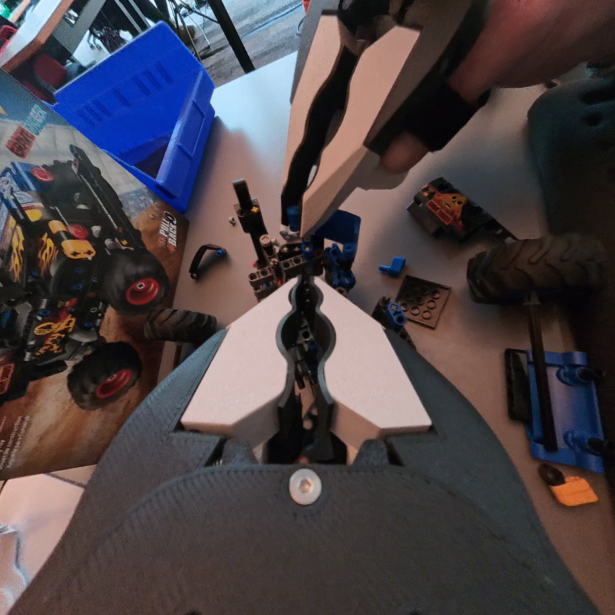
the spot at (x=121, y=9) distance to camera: 189.1 centimeters
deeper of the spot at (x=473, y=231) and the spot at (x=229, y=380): The spot at (x=473, y=231)
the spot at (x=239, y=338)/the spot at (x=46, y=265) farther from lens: The spot at (x=46, y=265)
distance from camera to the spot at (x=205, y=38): 227.2 centimeters
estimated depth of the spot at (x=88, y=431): 19.7 centimeters
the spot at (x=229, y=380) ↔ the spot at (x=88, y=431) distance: 20.2 centimeters
